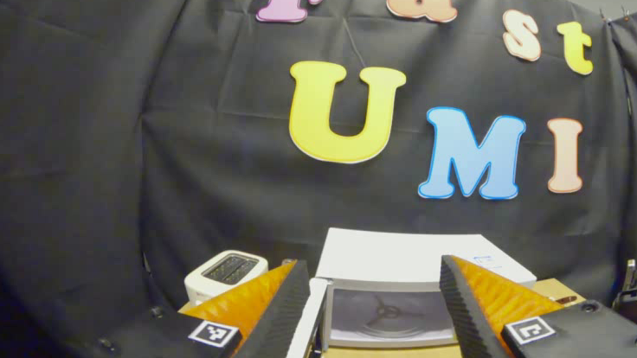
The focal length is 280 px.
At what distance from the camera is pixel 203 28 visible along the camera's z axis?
0.761 metres

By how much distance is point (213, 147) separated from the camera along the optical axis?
2.608 feet

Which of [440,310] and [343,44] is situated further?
[343,44]

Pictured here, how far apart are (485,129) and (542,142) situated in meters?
0.246

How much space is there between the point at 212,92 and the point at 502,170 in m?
0.970

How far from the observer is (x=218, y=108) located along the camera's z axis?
2.586 feet

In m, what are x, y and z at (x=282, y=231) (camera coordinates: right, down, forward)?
(-0.110, 0.178, 0.811)

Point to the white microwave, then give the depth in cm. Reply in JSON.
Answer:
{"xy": [422, 254], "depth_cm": 55.1}

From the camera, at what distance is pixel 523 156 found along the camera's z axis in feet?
2.423

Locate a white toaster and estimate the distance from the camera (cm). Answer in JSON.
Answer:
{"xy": [225, 271], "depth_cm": 57.0}

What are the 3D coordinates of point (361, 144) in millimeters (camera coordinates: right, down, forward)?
(122, -111, 780)

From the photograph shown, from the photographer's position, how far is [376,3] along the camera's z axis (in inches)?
29.32

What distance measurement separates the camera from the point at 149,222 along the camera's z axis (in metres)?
0.831

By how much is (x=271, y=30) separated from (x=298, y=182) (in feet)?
1.832

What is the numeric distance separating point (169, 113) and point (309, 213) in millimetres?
569

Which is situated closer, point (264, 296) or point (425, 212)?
point (264, 296)

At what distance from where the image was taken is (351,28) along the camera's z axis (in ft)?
2.512

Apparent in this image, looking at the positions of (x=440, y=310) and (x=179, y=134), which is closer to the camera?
(x=440, y=310)

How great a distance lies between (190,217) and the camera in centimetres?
82.4
